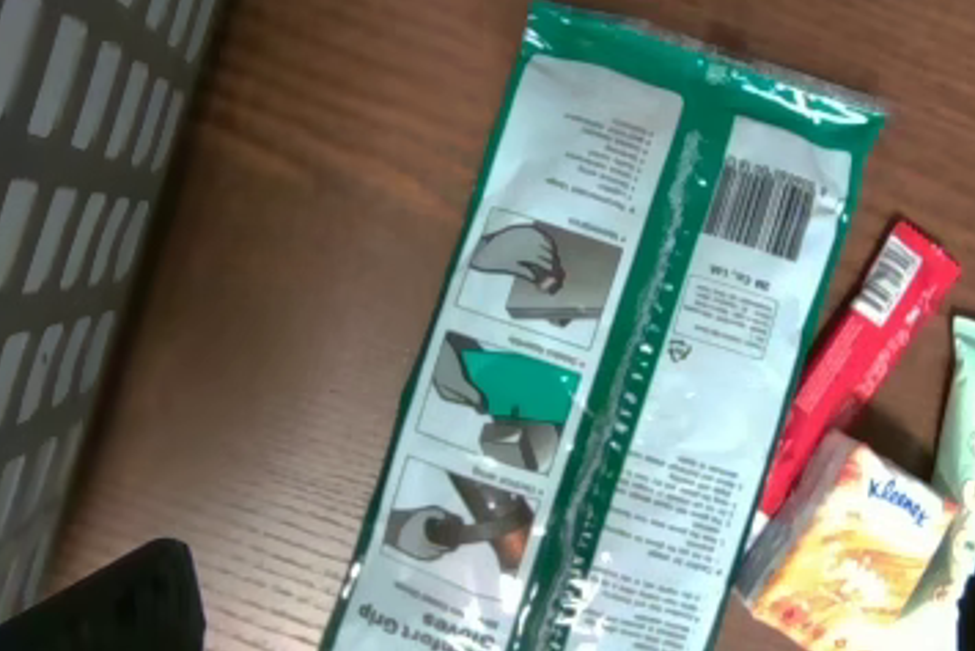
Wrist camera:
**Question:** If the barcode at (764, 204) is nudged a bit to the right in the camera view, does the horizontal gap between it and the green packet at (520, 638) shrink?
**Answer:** no

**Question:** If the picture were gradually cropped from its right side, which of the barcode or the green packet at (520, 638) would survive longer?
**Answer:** the green packet

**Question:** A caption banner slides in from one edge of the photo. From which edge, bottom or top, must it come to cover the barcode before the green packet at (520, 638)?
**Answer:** top

